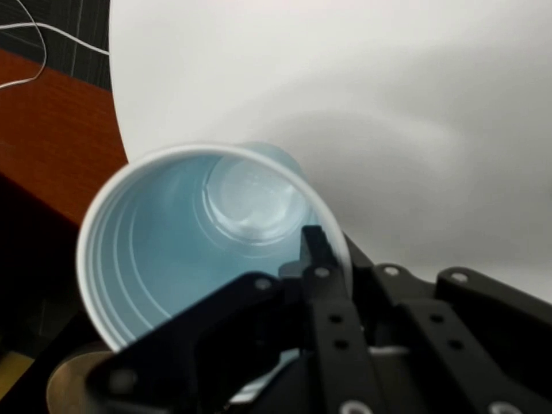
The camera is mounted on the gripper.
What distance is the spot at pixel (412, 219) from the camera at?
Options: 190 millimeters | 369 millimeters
369 millimeters
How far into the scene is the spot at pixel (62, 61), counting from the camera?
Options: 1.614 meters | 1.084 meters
1.084 meters
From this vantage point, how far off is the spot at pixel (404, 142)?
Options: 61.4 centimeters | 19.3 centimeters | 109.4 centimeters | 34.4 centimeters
34.4 centimeters
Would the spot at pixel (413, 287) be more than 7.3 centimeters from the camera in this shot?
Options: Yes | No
Yes
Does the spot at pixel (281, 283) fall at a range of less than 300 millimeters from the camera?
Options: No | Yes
Yes
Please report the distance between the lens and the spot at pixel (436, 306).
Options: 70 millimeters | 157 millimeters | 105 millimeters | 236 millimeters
105 millimeters
